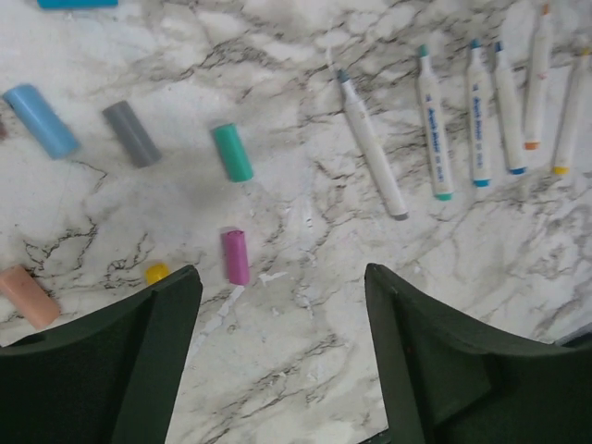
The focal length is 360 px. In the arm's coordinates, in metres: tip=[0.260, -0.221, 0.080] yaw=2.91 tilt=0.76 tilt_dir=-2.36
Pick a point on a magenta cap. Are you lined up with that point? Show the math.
Magenta cap: pixel (233, 240)
Going straight down, the gripper lands at: (232, 233)
Error right in the picture: about 0.000 m
Error up in the picture: about -0.004 m
Picture right, in the arm's axes = (cos(yaw), sin(yaw)) = (cos(2.91), sin(2.91)) = (-0.973, 0.230)
Picture up, in the arm's axes = (-sin(yaw), cos(yaw)) = (-0.230, -0.973)
Move = error right * picture right + error up * picture up = 0.000 * (-0.973, 0.230) + (-0.004) * (-0.230, -0.973) = (0.001, 0.004) m
New position = tip + move = (0.260, -0.221) + (0.001, 0.004) = (0.261, -0.217) m
Length of the move = sqrt(0.001^2 + 0.004^2) = 0.004 m
Lined up (within 0.02 m)? 0.004 < 0.02, so yes
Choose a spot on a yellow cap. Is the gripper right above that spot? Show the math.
Yellow cap: pixel (151, 273)
Going straight down, the gripper lands at: (232, 233)
Error right in the picture: about -0.045 m
Error up in the picture: about -0.017 m
Picture right, in the arm's axes = (cos(yaw), sin(yaw)) = (cos(2.91), sin(2.91)) = (-0.973, 0.230)
Picture up, in the arm's axes = (-sin(yaw), cos(yaw)) = (-0.230, -0.973)
Move = error right * picture right + error up * picture up = -0.045 * (-0.973, 0.230) + (-0.017) * (-0.230, -0.973) = (0.048, 0.006) m
New position = tip + move = (0.260, -0.221) + (0.048, 0.006) = (0.308, -0.215) m
Length of the move = sqrt(0.048^2 + 0.006^2) = 0.048 m
Lined up (within 0.02 m)? 0.048 >= 0.02, so no
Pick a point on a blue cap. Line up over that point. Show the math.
Blue cap: pixel (30, 105)
Going straight down, the gripper lands at: (232, 233)
Error right in the picture: about -0.084 m
Error up in the picture: about 0.066 m
Picture right, in the arm's axes = (cos(yaw), sin(yaw)) = (cos(2.91), sin(2.91)) = (-0.973, 0.230)
Picture up, in the arm's axes = (-sin(yaw), cos(yaw)) = (-0.230, -0.973)
Move = error right * picture right + error up * picture up = -0.084 * (-0.973, 0.230) + 0.066 * (-0.230, -0.973) = (0.067, -0.084) m
New position = tip + move = (0.260, -0.221) + (0.067, -0.084) = (0.327, -0.305) m
Length of the move = sqrt(0.067^2 + (-0.084)^2) = 0.107 m
Already lined up (within 0.02 m)? 0.107 >= 0.02, so no
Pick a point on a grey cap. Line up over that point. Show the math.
Grey cap: pixel (144, 154)
Going straight down, the gripper lands at: (232, 233)
Error right in the picture: about -0.043 m
Error up in the picture: about 0.045 m
Picture right, in the arm's axes = (cos(yaw), sin(yaw)) = (cos(2.91), sin(2.91)) = (-0.973, 0.230)
Picture up, in the arm's axes = (-sin(yaw), cos(yaw)) = (-0.230, -0.973)
Move = error right * picture right + error up * picture up = -0.043 * (-0.973, 0.230) + 0.045 * (-0.230, -0.973) = (0.031, -0.054) m
New position = tip + move = (0.260, -0.221) + (0.031, -0.054) = (0.291, -0.275) m
Length of the move = sqrt(0.031^2 + (-0.054)^2) = 0.062 m
Already lined up (within 0.02 m)? 0.062 >= 0.02, so no
